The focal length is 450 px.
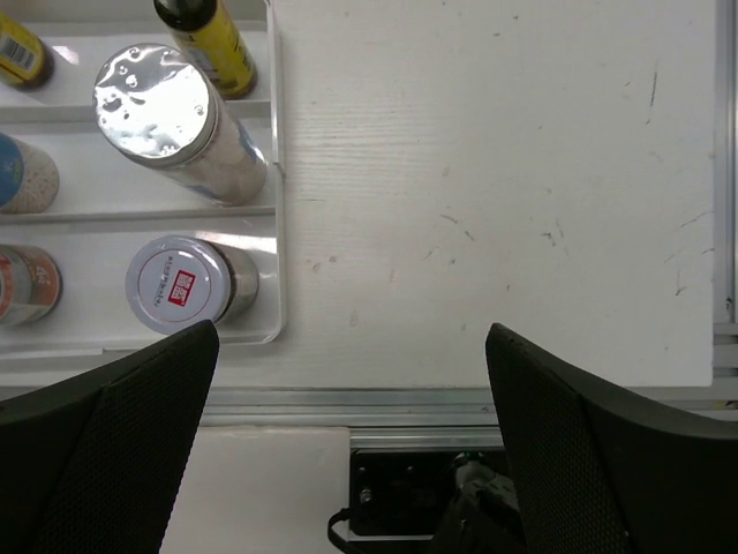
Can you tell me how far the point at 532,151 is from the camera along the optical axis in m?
0.380

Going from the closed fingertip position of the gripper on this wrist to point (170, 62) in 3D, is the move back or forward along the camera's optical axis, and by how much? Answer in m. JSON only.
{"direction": "forward", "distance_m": 0.069}

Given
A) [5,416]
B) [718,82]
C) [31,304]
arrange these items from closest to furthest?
[5,416] → [31,304] → [718,82]

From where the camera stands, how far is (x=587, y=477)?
0.080m

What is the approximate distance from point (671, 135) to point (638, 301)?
0.145 metres

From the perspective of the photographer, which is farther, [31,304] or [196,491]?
[196,491]

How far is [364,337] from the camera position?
37.7 cm

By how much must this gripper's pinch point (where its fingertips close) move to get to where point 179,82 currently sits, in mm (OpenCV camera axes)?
(-87, -115, 70)

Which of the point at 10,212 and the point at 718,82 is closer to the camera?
the point at 10,212

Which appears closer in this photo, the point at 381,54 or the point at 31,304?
the point at 31,304

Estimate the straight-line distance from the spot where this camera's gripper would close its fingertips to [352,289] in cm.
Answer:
22.7

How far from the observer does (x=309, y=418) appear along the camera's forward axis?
0.378 meters

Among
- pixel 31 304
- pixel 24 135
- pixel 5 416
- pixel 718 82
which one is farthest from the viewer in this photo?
pixel 718 82

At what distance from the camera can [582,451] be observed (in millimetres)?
82

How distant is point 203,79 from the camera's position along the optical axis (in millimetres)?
221

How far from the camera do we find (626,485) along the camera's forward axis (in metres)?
0.068

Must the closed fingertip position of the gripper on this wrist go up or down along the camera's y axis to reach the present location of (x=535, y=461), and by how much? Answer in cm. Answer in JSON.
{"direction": "down", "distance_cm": 2.5}

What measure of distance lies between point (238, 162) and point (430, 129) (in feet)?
0.559

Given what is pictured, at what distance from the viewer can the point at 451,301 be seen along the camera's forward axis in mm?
379

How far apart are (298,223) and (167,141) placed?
0.162 meters

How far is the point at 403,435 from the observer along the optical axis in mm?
381

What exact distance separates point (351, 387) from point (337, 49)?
0.282 metres

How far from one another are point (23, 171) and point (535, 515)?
15.24 inches

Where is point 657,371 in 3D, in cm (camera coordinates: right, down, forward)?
(24.8, 7.5, 38.4)

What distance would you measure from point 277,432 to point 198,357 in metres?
0.257

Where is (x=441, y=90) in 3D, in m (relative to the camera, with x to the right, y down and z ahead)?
(0.060, -0.162, 0.377)

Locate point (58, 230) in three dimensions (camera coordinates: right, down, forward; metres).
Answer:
(-0.253, -0.044, 0.363)
